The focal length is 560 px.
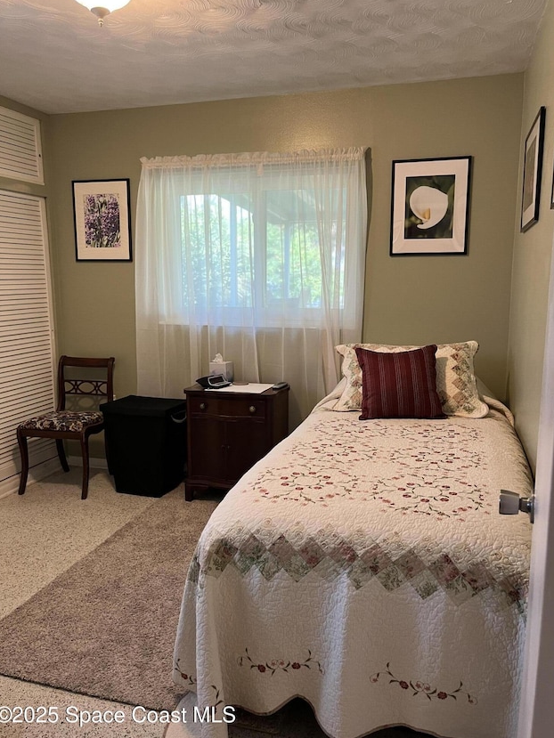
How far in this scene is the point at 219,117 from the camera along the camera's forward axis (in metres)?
3.68

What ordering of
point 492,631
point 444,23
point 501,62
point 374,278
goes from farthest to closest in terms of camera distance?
point 374,278
point 501,62
point 444,23
point 492,631

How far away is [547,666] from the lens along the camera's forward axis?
0.75 m

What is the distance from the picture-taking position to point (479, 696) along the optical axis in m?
1.47

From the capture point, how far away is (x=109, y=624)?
2.25 m

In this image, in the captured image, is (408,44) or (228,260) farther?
(228,260)

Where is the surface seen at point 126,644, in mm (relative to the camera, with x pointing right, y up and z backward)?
(-575, -1048, -2129)

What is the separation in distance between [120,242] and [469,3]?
2.62m

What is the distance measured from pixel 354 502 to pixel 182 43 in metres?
2.36

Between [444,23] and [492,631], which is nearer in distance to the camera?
[492,631]

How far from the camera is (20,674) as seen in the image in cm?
197

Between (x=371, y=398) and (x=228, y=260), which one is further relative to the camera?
(x=228, y=260)

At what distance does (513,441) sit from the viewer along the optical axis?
2.37 m

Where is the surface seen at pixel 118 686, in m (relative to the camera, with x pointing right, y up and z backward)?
(-0.54, -1.08, -1.90)

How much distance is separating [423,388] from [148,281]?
2.09 meters

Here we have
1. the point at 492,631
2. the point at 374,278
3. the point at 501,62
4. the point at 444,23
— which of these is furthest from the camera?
the point at 374,278

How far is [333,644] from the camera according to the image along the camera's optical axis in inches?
61.3

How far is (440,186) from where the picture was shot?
3336 mm

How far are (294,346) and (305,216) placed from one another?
835 mm

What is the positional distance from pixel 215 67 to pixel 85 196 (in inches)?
58.5

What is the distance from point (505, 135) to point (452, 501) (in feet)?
7.97

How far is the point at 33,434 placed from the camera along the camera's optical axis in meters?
3.63

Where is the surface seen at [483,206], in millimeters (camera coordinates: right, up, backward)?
(1212, 953, -3285)
